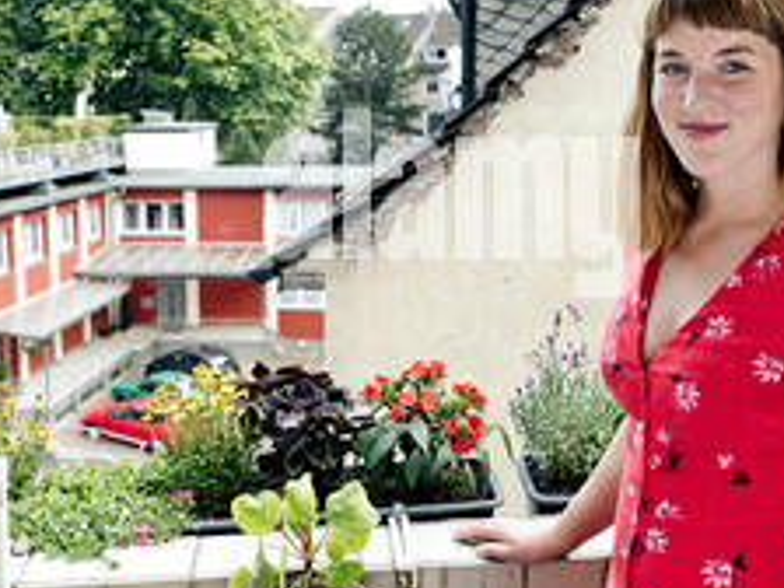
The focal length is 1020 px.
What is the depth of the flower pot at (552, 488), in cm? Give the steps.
Edge pixels: (532, 455), (532, 514)
Real size ~ 10.1 cm
Apparent size = 514 - 455 = 59 px
Distance from the camera = focal length * real size / apparent size = 1020 * 10.1 / 59 = 174.6 cm
